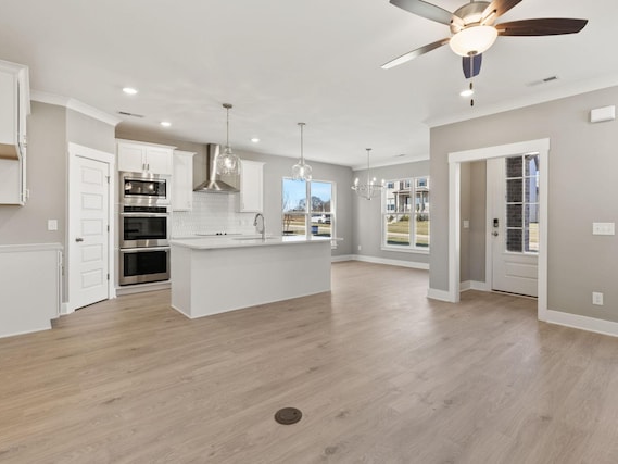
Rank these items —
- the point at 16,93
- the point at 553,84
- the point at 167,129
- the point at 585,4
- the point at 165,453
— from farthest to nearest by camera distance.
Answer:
the point at 167,129
the point at 553,84
the point at 16,93
the point at 585,4
the point at 165,453

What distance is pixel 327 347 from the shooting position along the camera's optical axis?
3218 mm

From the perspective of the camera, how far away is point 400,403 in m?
2.22

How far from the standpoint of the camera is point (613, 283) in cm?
344

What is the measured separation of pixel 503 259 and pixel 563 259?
5.48ft

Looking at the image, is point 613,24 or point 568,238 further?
point 568,238

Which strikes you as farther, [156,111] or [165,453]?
[156,111]

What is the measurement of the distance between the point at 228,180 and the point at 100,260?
2.88 meters

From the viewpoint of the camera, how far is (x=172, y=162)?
6.13 meters

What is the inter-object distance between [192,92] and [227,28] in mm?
1585

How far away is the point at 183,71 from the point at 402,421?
3722 mm

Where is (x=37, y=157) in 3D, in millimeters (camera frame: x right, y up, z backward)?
(-3405, 942, -4320)

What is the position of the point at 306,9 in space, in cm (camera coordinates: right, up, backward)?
(-1, 162, -241)

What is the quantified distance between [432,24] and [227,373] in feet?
10.5

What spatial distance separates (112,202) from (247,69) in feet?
10.9

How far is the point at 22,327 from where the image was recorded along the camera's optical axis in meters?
3.69

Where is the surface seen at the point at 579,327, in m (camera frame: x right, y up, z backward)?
(3.09, -1.09, -3.66)

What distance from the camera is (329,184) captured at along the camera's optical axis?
9467 millimetres

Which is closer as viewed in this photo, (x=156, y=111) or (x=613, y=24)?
(x=613, y=24)

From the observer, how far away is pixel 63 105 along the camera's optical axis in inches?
174

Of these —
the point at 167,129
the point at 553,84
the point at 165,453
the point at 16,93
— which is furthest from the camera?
the point at 167,129

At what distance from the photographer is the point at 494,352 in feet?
9.98

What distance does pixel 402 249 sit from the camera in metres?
8.61
